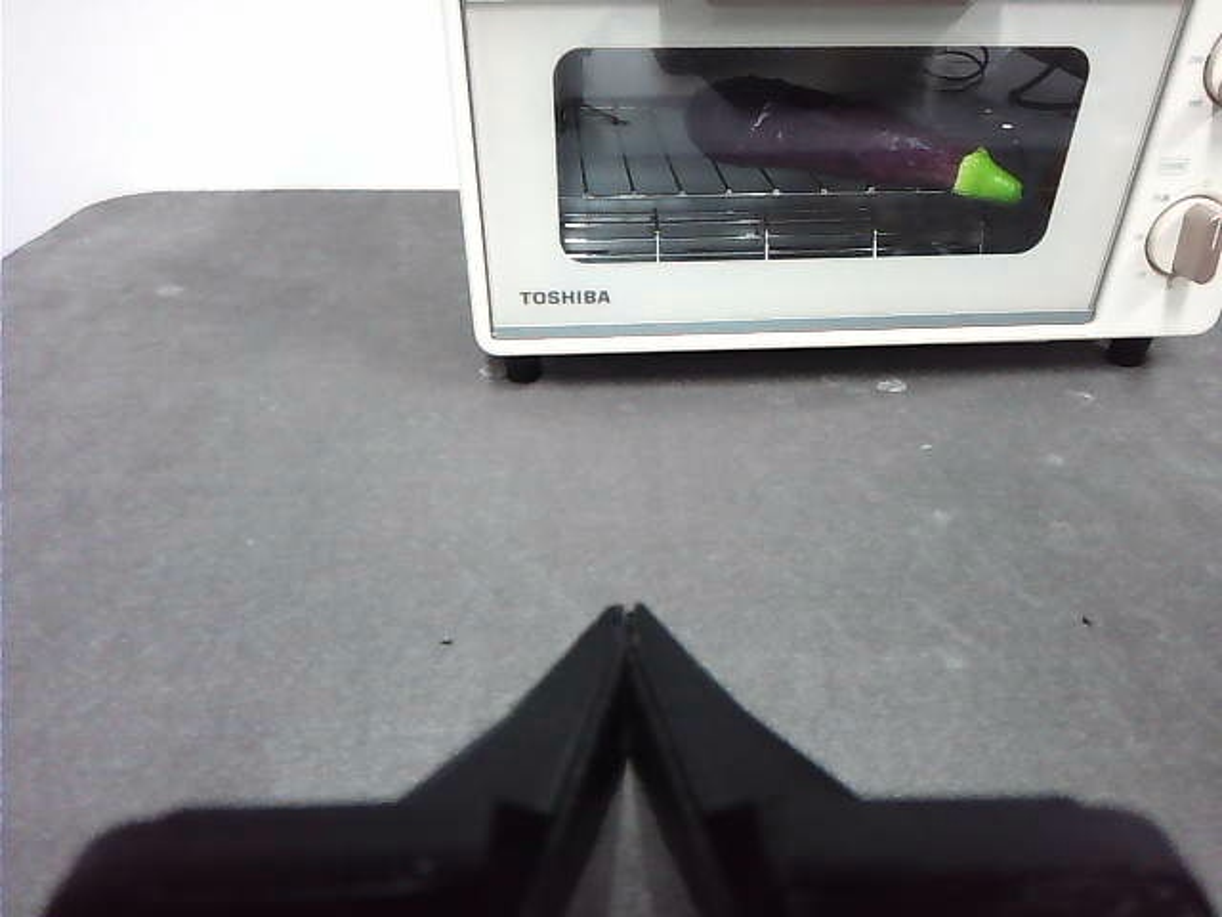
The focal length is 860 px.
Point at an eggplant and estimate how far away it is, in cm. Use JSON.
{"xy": [757, 123], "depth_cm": 36.7}
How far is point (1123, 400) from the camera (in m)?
0.425
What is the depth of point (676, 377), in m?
0.444
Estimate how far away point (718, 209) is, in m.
0.384
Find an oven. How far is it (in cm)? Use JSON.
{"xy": [1051, 191], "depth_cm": 38.8}
